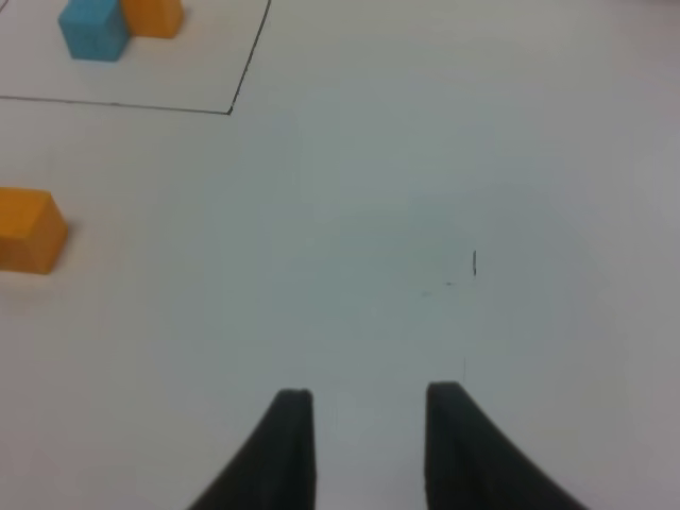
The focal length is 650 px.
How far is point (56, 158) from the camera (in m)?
0.498
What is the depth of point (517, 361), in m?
0.397
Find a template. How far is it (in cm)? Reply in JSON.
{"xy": [181, 80], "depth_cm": 55.8}
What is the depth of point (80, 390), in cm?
38.0
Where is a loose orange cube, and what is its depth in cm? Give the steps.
Position in the image: (31, 228)
Endpoints: (33, 273), (34, 189)
Span in pixels = sqrt((34 - 33)^2 + (273 - 189)^2) = 84 px
True span: about 5.5 cm
Depth = focal length * true span / span in pixels = 650 * 5.5 / 84 = 42.6 cm
